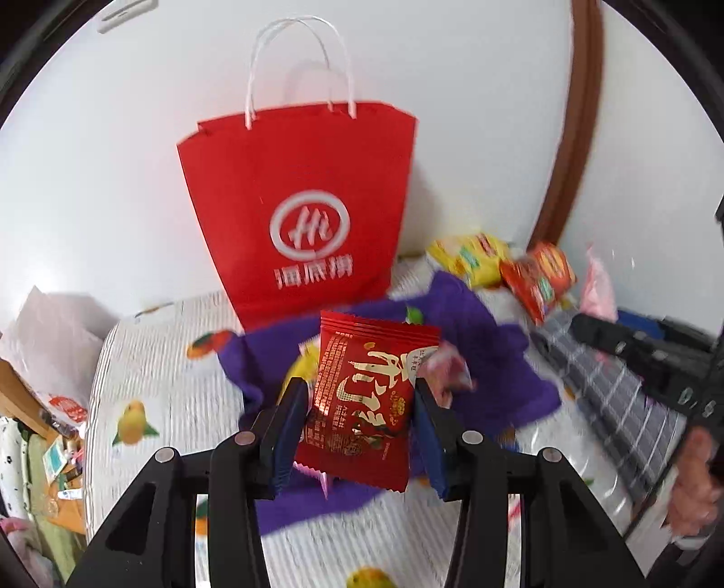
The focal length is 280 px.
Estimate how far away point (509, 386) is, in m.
0.302
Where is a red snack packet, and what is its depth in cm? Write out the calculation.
Location: (358, 421)
Opposite edges: (314, 390), (411, 408)
Size in the image = √((411 − 314)² + (408 − 390)²) = 99 px
Real size ≈ 4.1 cm
Depth = focal length × real size ÷ size in the image = 280 × 4.1 ÷ 99 = 11.6 cm
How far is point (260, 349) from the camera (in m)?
0.324
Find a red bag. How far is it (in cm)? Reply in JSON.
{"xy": [297, 192], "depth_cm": 24.5}
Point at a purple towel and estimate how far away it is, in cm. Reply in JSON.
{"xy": [509, 396], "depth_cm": 29.4}
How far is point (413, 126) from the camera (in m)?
0.226
